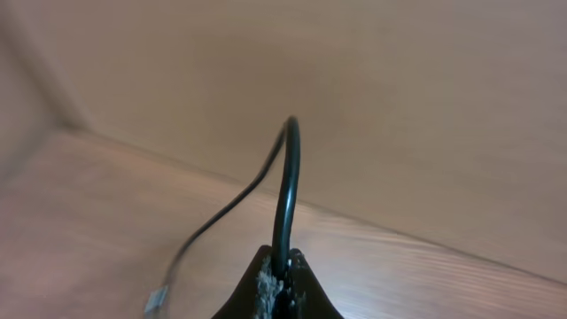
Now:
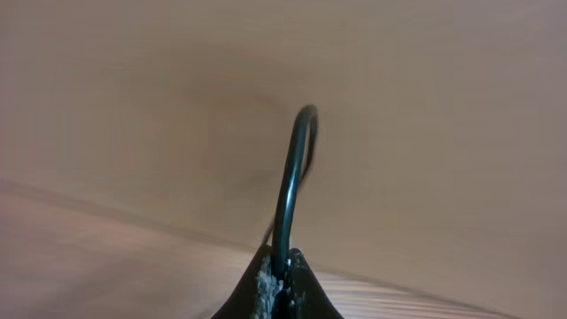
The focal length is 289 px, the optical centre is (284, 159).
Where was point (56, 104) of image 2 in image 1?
[186, 77]
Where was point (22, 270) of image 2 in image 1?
[150, 203]
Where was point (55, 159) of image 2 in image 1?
[174, 121]
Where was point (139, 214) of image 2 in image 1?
[229, 167]
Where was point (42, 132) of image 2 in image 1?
[171, 99]
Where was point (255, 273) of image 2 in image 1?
on the gripper
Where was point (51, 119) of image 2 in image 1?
[180, 89]
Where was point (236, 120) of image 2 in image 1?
[320, 88]
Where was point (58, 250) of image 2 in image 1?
[171, 191]
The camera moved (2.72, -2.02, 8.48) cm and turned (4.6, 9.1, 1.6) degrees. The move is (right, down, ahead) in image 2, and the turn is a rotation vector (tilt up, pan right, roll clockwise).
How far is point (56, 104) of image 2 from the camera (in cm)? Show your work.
Match in image 1: (186, 77)
Lens distortion: small
With the camera's turn undone = (186, 77) rotated by (-4.6, -9.1, -1.6) degrees = (132, 100)
Parallax in x = 132 - 56 = 76 px
Pixels from centre = 132 - 284 = -152 px
Depth = (focal length * move right - pixels from centre * move ahead) / parallax = (289 * 2.72 - (-152) * 8.48) / 76 = (786.08 - (-1288.96)) / 76 = 2075.04 / 76 = 27.3 cm
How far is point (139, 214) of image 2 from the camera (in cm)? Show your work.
Match in image 1: (229, 167)
Lens distortion: small
With the camera's turn undone = (229, 167) rotated by (-4.6, -9.1, -1.6) degrees = (180, 194)
Parallax in x = 180 - 139 = 41 px
Pixels from centre = 180 - 284 = -104 px
Depth = (focal length * move right - pixels from centre * move ahead) / parallax = (289 * 2.72 - (-104) * 8.48) / 41 = (786.08 - (-881.92)) / 41 = 1668 / 41 = 40.7 cm
